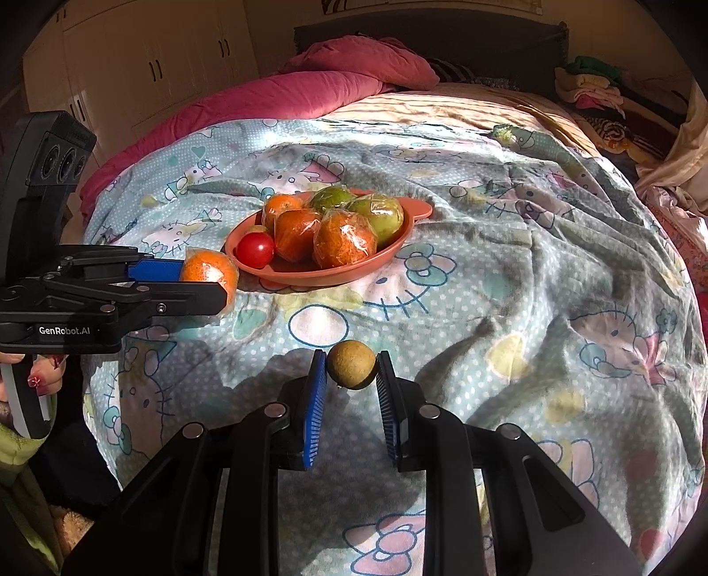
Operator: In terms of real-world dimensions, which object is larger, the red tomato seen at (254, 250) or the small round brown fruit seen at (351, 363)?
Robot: red tomato
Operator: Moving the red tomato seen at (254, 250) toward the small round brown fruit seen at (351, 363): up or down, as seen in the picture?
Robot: down
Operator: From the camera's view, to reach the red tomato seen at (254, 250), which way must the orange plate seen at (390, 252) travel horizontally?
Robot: left
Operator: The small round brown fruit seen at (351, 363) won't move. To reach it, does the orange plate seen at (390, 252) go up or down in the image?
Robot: down
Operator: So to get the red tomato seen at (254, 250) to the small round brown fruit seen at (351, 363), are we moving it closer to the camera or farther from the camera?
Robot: closer
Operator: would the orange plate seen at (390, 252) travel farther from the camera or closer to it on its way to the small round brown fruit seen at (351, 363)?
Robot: closer
